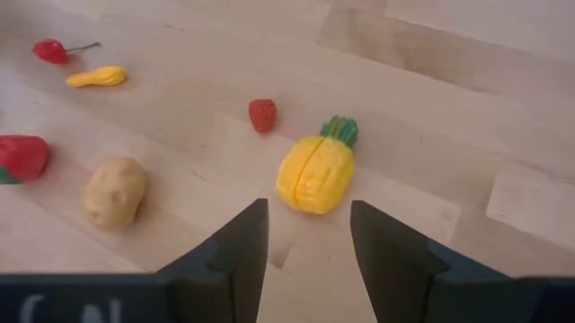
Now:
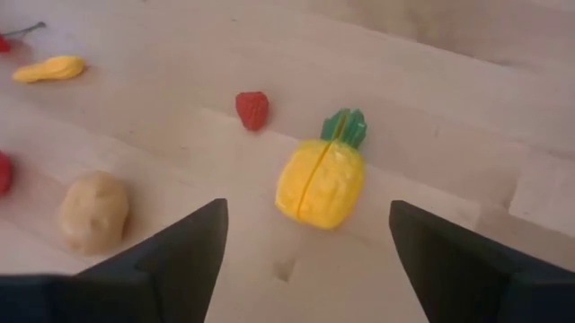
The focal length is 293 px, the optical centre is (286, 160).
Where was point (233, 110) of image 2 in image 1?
[246, 115]
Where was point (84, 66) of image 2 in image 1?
[126, 76]
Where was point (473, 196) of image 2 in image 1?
[453, 197]
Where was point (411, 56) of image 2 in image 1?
[399, 80]
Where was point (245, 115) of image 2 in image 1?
[256, 118]
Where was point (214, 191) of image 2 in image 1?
[222, 183]
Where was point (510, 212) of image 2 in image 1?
[487, 214]
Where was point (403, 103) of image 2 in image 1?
[392, 117]
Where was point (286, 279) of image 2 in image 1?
[281, 265]
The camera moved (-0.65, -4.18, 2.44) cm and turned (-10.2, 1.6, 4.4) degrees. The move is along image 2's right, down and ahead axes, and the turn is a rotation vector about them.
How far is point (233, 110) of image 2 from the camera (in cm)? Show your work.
Match in image 1: (246, 115)
Lens distortion: small
Without the rotation = (246, 115) rotated by (10.2, -1.6, -4.4) degrees = (230, 63)
Parallax in y = 63 - 110 = -47 px
Pixels from centre = 63 - 160 = -97 px
Depth = (focal length × move down - pixels from centre × move ahead) / parallax = (293 × (-4.18) - (-97) × 2.44) / (-47) = (-1224.74 - (-236.68)) / (-47) = -988.06 / (-47) = 21.0 cm
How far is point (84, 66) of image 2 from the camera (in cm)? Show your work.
Match in image 1: (126, 76)
Lens distortion: small
Without the rotation = (126, 76) rotated by (10.2, -1.6, -4.4) degrees = (95, 28)
Parallax in y = 28 - 66 = -38 px
Pixels from centre = 28 - 160 = -132 px
Depth = (focal length × move down - pixels from centre × move ahead) / parallax = (293 × (-4.18) - (-132) × 2.44) / (-38) = (-1224.74 - (-322.08)) / (-38) = -902.66 / (-38) = 23.8 cm
